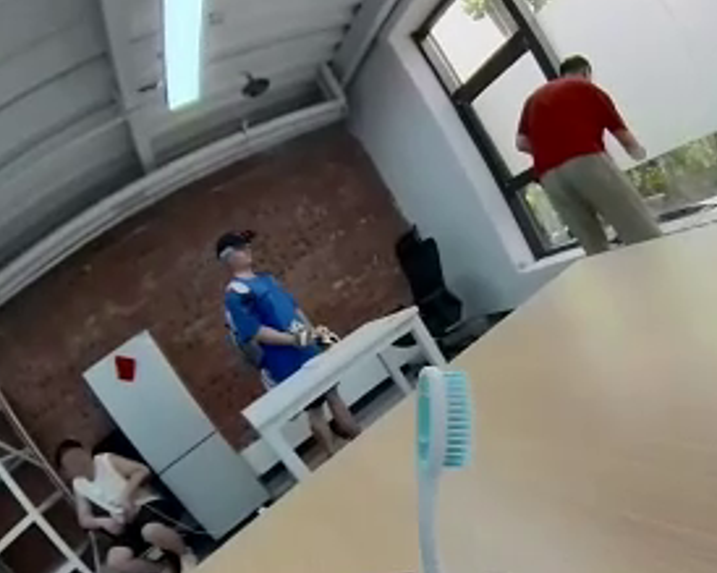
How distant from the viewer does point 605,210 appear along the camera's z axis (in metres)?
1.69

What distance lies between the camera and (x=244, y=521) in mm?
2444

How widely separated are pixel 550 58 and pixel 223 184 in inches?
103.62

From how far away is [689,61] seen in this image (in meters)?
1.54

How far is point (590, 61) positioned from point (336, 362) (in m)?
2.24

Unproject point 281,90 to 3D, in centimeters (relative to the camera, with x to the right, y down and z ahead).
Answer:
(-68.9, -167.2, 343.7)

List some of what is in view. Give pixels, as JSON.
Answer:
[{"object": "toothbrush", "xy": [430, 542]}]

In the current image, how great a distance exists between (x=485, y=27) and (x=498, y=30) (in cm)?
11.4

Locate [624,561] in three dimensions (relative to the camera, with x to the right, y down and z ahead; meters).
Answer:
(0.131, 0.136, 0.137)

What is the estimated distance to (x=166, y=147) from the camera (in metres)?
3.23

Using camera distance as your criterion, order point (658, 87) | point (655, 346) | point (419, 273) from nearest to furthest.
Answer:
point (655, 346), point (658, 87), point (419, 273)

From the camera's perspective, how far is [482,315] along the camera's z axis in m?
3.60

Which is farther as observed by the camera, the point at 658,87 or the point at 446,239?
the point at 446,239

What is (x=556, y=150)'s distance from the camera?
1752 millimetres

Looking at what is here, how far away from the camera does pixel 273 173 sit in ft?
11.85

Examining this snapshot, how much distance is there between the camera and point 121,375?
240.9 cm

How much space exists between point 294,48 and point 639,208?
104.31 inches

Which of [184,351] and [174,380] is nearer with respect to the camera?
[174,380]
